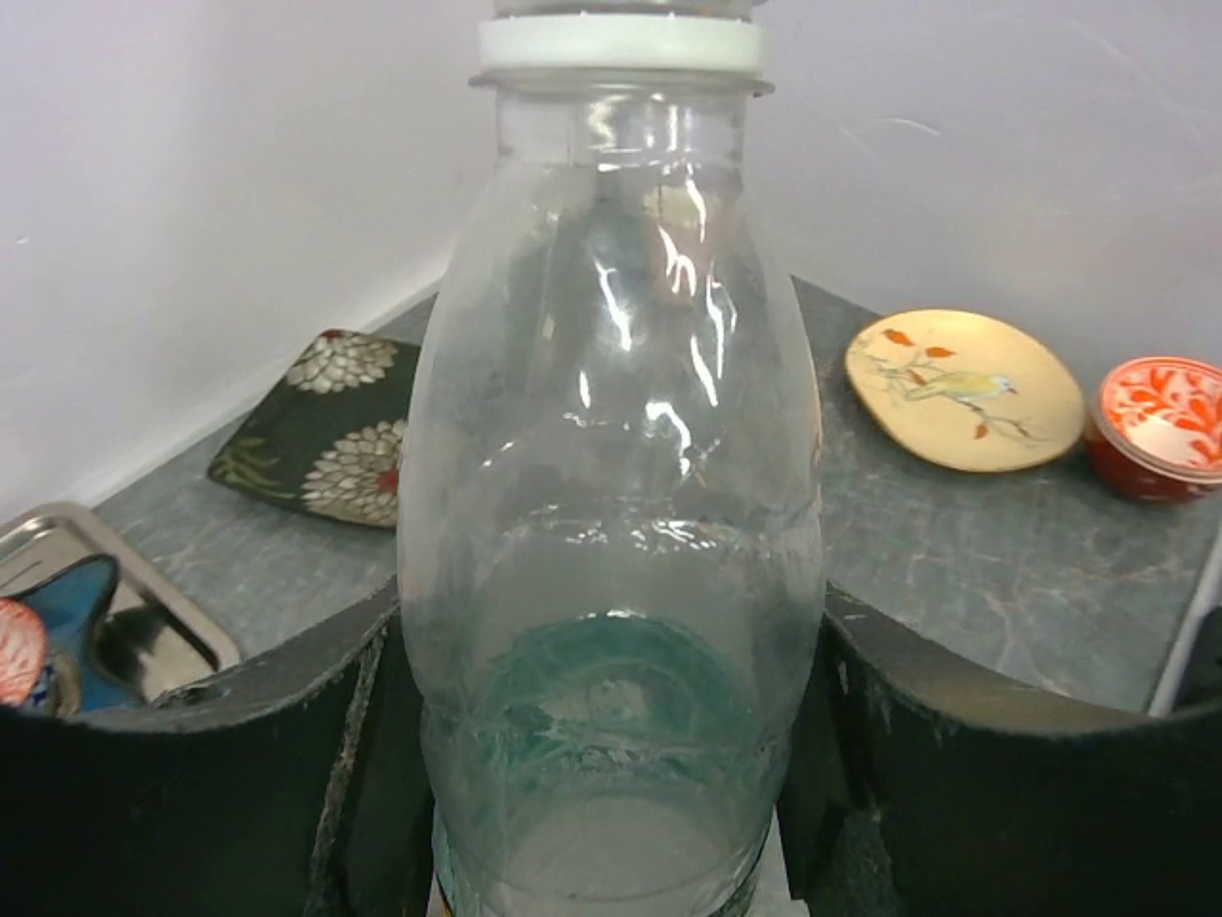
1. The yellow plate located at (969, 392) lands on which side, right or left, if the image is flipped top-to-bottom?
right
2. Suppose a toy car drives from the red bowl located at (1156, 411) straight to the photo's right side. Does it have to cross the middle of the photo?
no
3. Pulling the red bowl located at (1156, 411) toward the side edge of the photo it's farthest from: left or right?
left
